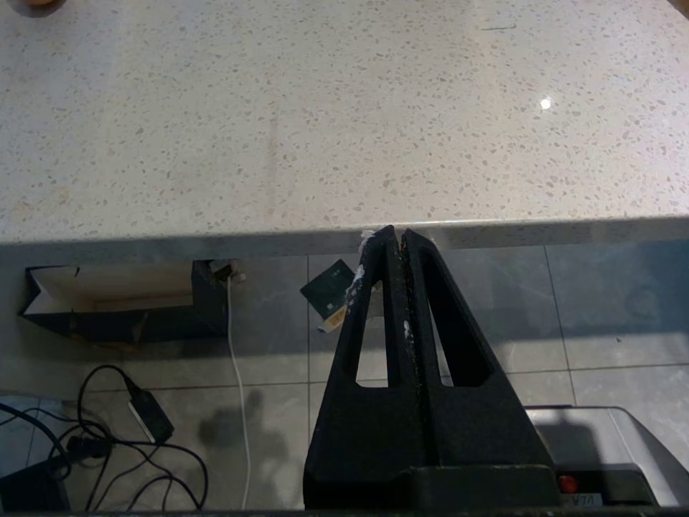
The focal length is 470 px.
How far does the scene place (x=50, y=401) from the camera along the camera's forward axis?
3.483 ft

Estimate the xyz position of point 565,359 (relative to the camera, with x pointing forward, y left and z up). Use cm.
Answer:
(107.6, -52.5, -24.0)

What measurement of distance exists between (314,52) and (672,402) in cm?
114.3

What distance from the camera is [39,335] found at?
1019mm

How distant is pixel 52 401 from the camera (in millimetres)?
1069

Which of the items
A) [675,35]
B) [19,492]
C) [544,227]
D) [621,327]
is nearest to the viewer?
[544,227]

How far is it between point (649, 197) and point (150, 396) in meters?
1.12

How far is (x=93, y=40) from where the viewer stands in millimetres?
326

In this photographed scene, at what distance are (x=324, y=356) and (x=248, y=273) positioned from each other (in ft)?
0.99

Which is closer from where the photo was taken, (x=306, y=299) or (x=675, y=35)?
(x=675, y=35)

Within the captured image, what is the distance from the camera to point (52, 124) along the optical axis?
30.4 cm

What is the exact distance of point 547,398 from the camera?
3.429 feet

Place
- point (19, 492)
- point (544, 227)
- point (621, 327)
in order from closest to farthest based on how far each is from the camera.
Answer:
point (544, 227)
point (19, 492)
point (621, 327)

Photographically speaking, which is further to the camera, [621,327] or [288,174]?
[621,327]

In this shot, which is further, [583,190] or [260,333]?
[260,333]

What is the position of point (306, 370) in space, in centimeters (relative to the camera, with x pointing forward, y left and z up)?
(111.2, 8.9, -27.0)

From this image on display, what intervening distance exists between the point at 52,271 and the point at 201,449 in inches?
19.98

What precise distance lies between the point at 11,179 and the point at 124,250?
87 millimetres

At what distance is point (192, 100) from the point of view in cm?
30.7

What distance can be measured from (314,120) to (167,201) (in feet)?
0.34

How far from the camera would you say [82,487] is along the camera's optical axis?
3.468ft

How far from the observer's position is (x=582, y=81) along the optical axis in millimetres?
311

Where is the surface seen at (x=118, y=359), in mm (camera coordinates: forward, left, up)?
(1173, 569, -256)
